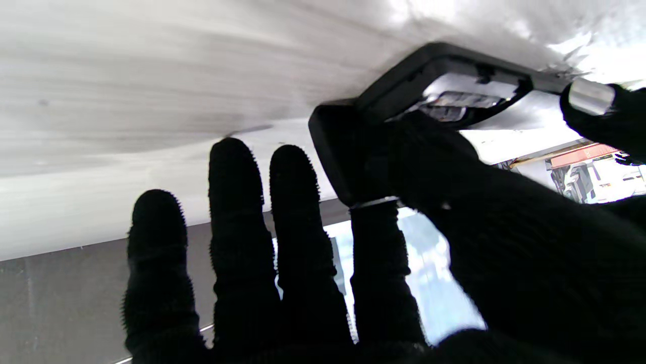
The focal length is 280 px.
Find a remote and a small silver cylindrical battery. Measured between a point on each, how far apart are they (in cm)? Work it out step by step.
Remote: pixel (429, 81), depth ≈ 7.5 cm
Small silver cylindrical battery: pixel (588, 95), depth ≈ 10.1 cm
Difference in the image plane ≈ 7.1 cm
Depth difference = 10.1 - 7.5 = 2.6 cm
Straight-line distance = sqrt(difference in the image plane^2 + depth difference^2) = sqrt(7.1^2 + 2.6^2) = 7.6 cm
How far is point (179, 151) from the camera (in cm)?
10.3
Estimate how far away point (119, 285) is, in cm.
34.6
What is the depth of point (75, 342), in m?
0.310
